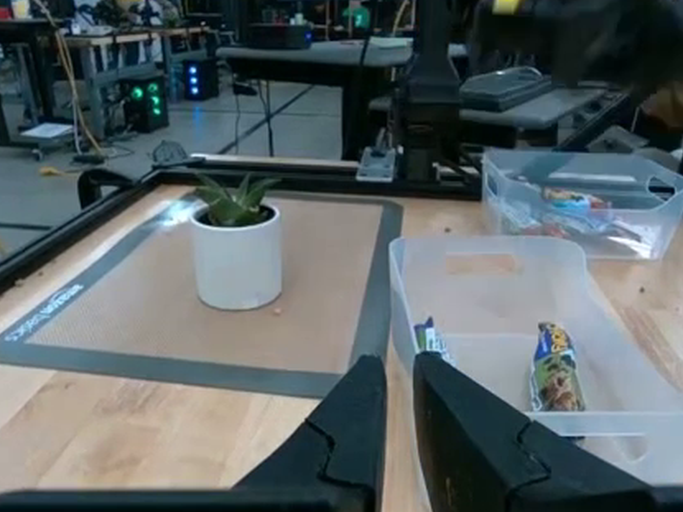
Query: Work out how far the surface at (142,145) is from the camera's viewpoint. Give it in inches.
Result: About 154.0in.
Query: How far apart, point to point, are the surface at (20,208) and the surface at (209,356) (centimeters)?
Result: About 316.4cm.
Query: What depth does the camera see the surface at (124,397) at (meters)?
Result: About 0.345m.
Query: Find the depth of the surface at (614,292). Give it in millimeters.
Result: About 496mm.
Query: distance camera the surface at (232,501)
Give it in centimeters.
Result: About 3.5cm.
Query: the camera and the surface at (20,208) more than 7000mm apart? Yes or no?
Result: No.
